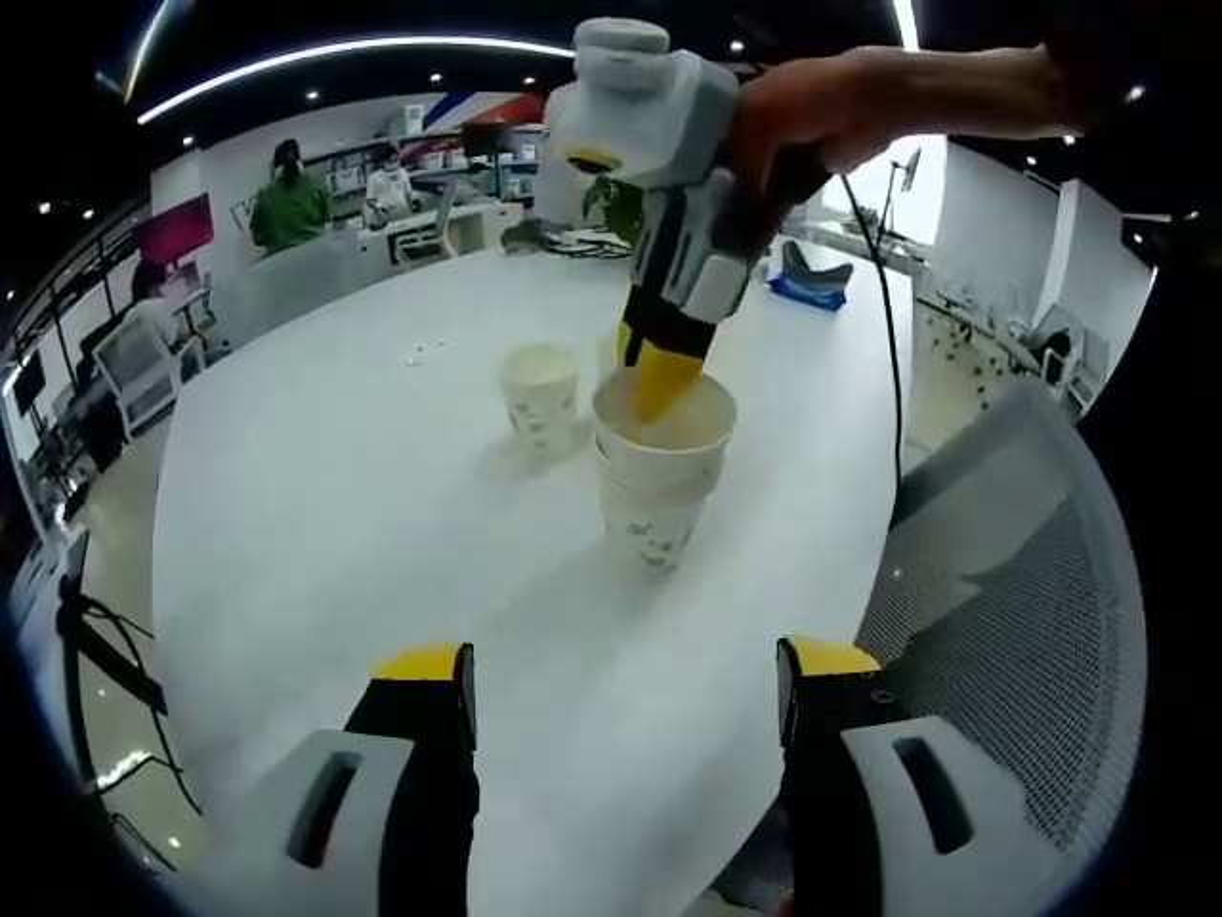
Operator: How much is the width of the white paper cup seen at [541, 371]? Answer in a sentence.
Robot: Edge to edge, the white paper cup seen at [541, 371] spans 56 millimeters.
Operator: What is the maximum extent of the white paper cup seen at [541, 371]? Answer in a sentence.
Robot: The physical length of the white paper cup seen at [541, 371] comes to roughly 97 millimeters.
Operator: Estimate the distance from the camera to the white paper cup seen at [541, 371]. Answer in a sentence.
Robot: The distance from the camera to the white paper cup seen at [541, 371] is 337 millimeters.
